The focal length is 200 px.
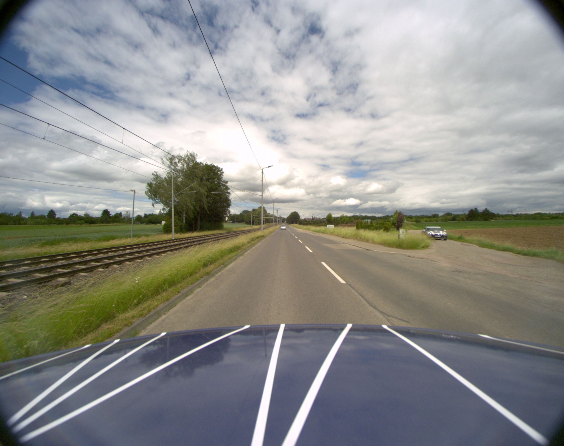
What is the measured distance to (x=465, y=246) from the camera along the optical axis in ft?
49.2

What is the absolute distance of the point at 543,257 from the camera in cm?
959

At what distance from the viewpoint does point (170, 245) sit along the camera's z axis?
17.3 metres

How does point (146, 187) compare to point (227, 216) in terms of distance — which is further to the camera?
point (227, 216)

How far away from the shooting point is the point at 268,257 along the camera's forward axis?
33.3 ft

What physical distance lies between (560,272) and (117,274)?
51.7 ft

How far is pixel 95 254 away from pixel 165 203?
29.5 m

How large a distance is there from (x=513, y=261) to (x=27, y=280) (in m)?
18.9

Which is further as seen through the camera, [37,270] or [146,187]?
[146,187]

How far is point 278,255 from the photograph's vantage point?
10.8 meters

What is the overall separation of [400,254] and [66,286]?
14276 mm

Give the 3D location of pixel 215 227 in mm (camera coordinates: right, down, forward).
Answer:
(-19881, 680, 58016)

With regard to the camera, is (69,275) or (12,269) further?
(12,269)

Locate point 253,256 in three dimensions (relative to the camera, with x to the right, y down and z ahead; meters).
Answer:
(-1.55, 1.66, 10.48)

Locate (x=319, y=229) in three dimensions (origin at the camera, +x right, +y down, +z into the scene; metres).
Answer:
(7.43, 0.88, 40.88)

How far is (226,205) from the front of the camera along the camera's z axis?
47909 mm

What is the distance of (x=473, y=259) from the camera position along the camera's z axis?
939 centimetres

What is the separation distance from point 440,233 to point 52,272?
93.2ft

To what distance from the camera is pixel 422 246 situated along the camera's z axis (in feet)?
42.4

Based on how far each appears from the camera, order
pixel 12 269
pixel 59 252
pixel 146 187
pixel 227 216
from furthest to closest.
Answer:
pixel 227 216 > pixel 146 187 > pixel 59 252 > pixel 12 269

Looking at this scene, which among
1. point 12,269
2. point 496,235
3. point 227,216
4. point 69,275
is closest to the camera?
point 69,275

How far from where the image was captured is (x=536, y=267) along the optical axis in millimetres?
7612

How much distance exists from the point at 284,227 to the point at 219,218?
2026 centimetres
